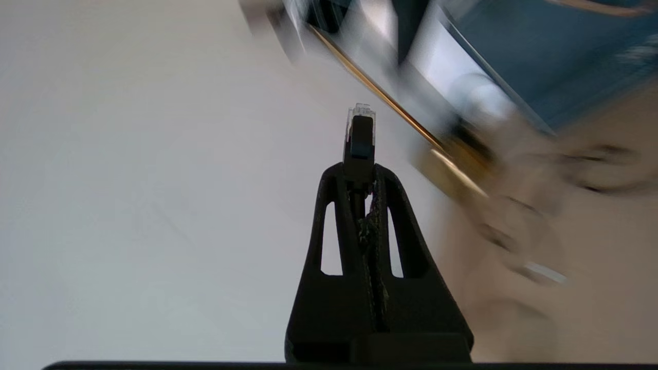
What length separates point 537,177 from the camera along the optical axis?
486mm

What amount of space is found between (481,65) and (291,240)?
0.388 metres

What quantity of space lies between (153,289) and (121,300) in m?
0.031

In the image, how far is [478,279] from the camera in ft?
1.463

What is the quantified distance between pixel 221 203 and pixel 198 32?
0.902 ft

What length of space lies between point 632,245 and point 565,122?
26.4cm

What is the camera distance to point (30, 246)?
1.057ft

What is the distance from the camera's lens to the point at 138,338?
33.9cm

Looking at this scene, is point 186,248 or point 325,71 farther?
point 325,71

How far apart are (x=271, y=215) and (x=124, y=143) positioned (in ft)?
0.658

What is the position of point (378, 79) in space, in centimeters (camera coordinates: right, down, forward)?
(10.5, -23.3, 71.0)

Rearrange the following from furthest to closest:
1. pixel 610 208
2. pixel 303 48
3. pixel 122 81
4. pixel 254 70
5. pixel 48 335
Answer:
1. pixel 303 48
2. pixel 254 70
3. pixel 122 81
4. pixel 610 208
5. pixel 48 335

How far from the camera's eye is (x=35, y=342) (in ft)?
0.985

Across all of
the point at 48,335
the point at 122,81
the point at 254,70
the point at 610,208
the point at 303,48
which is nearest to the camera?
the point at 48,335

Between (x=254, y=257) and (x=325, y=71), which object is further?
(x=325, y=71)

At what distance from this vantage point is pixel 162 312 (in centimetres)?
35.8

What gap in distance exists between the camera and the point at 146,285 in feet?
1.181

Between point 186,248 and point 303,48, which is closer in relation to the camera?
point 186,248

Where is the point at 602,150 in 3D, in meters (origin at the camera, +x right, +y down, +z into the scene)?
(0.354, -0.050, 0.427)

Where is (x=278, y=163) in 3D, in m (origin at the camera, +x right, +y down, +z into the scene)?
(-0.075, -0.038, 0.501)

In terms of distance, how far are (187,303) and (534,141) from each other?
56.7 centimetres

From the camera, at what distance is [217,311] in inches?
15.20

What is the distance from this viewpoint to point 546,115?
52.2cm
